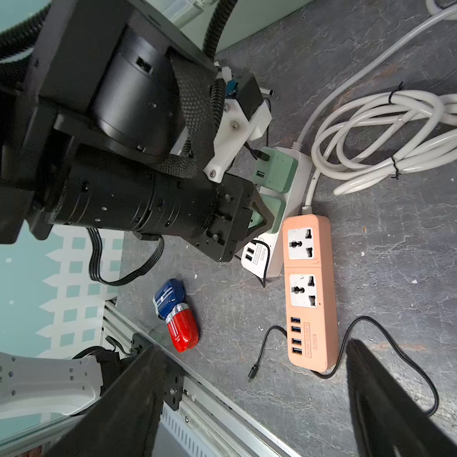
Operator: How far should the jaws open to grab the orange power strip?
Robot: ~5.6 centimeters
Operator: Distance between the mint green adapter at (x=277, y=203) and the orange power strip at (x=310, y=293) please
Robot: ~10.3 centimeters
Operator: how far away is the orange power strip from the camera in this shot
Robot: ~28.5 centimeters
